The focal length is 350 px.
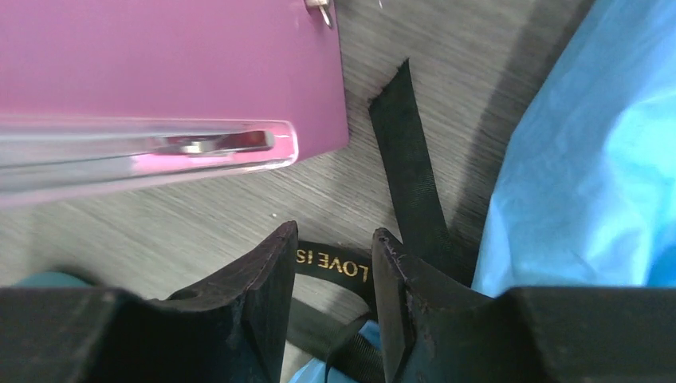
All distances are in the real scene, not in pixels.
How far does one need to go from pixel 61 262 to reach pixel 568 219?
34.4cm

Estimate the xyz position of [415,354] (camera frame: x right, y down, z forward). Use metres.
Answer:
(0.014, 0.030, 0.063)

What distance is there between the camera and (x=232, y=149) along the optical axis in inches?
4.17

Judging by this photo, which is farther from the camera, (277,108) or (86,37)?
(277,108)

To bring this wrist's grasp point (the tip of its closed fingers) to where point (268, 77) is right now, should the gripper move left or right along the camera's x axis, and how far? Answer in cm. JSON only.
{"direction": "left", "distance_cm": 2.1}

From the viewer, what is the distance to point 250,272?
91mm

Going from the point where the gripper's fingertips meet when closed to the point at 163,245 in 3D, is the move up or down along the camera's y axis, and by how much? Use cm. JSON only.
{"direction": "down", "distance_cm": 2.1}

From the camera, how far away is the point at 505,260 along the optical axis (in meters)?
0.15

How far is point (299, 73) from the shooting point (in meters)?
0.14

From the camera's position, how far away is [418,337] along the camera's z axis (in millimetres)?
61

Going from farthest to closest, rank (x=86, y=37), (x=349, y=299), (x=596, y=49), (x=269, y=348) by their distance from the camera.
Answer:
(x=349, y=299) > (x=596, y=49) > (x=269, y=348) > (x=86, y=37)

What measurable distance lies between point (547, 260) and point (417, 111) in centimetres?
9.2

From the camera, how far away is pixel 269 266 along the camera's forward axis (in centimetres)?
9.5

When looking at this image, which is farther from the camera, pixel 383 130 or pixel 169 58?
pixel 383 130

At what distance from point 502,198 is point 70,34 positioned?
0.15 meters

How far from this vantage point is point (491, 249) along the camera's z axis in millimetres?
154

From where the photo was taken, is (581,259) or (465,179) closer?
(581,259)

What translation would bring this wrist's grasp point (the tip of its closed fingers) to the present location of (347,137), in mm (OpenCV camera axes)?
(7, -47, 41)

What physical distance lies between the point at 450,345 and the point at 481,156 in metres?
0.15

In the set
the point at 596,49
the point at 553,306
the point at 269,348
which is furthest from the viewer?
the point at 596,49

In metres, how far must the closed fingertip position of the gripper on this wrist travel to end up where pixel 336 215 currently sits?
0.06

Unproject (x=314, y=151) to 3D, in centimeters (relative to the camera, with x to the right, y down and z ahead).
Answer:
(-1.1, -1.8, 15.0)

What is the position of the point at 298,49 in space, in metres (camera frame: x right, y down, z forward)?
(-0.016, -0.056, 0.134)

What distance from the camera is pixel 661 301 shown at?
0.03m

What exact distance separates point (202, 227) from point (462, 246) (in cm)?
16.9

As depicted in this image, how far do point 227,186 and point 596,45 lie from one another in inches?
7.70

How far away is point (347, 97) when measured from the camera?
0.611ft
